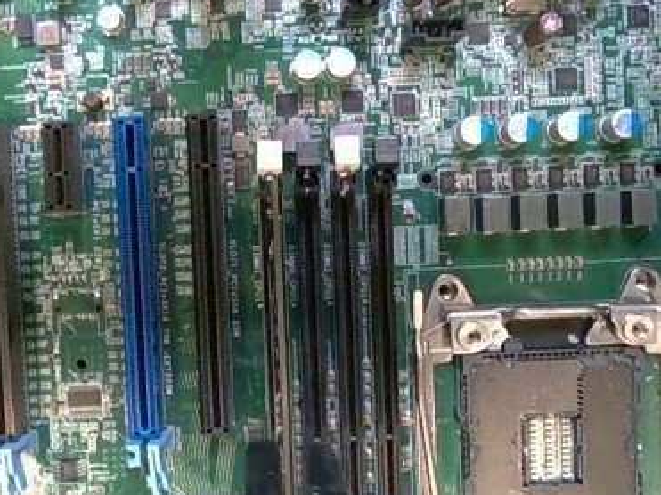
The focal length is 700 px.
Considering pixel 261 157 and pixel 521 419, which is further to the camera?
pixel 521 419

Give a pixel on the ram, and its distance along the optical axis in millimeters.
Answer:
[277,310], 199 millimeters

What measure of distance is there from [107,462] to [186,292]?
0.180 feet

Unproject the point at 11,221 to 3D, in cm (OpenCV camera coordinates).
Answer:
(-9.0, -0.7, 18.9)

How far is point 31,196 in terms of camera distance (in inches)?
7.59

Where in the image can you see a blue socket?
[134, 276]

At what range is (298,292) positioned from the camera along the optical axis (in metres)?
0.199

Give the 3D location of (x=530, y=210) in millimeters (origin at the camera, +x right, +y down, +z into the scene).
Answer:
(55, -10, 204)

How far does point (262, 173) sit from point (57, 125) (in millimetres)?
58

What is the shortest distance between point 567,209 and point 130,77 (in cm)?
12.7

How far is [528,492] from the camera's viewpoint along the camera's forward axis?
0.208 m

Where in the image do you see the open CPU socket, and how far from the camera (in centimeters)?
(549,435), 20.9 centimeters

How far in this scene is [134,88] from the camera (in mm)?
195

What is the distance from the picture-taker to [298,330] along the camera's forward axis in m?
0.199

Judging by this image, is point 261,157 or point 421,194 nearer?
point 261,157

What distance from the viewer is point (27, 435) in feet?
0.631

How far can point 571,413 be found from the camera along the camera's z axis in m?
0.209

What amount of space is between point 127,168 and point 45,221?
0.031m

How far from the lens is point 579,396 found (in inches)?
8.24
